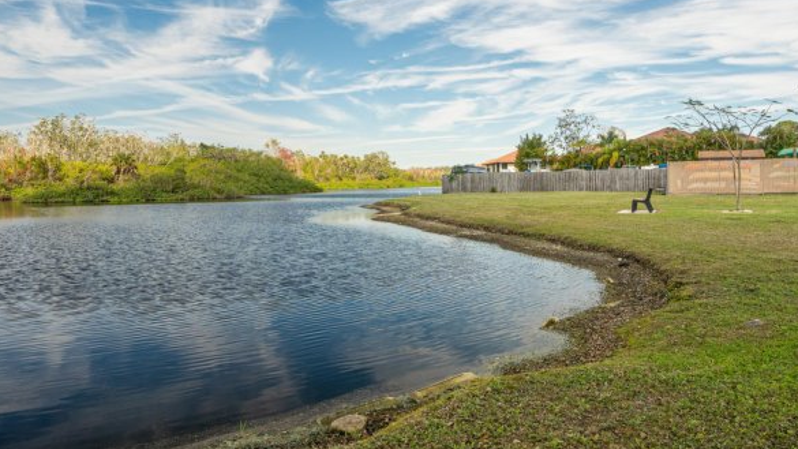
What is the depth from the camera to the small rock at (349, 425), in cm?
564.5
